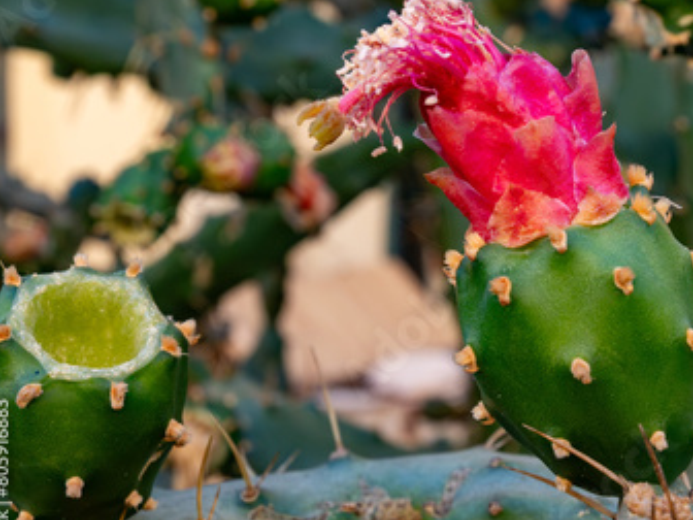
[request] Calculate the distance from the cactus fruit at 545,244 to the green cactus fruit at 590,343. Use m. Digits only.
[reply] 0.015
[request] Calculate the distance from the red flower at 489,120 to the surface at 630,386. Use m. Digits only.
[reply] 0.043
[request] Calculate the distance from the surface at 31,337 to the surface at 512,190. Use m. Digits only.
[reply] 0.075
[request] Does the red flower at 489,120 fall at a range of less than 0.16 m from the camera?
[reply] No.
